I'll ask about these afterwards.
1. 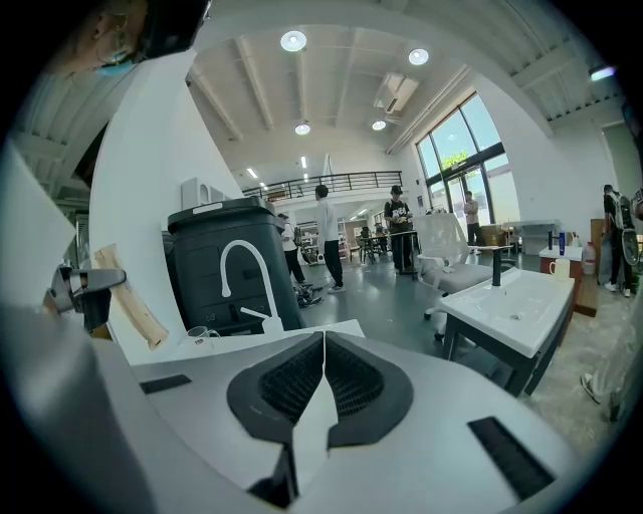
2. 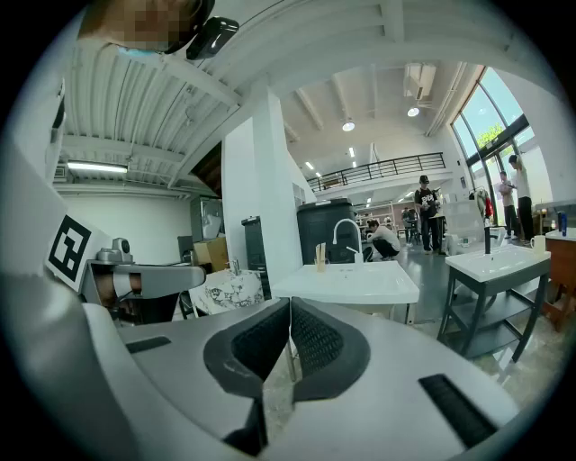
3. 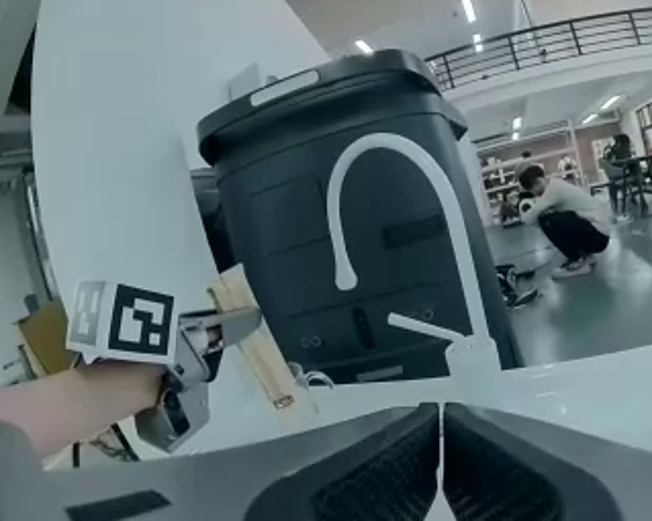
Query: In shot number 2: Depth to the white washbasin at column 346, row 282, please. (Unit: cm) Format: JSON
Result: {"value_cm": 68}
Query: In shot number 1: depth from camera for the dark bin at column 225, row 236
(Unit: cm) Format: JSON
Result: {"value_cm": 58}
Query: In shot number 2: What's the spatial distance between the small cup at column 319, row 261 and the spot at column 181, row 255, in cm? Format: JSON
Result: {"value_cm": 366}
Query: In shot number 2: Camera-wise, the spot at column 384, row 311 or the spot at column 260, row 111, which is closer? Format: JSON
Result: {"value": "spot at column 384, row 311"}
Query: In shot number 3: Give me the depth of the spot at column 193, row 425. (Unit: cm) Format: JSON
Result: {"value_cm": 29}
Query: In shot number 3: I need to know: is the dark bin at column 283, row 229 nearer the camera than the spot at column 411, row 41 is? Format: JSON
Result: {"value": true}
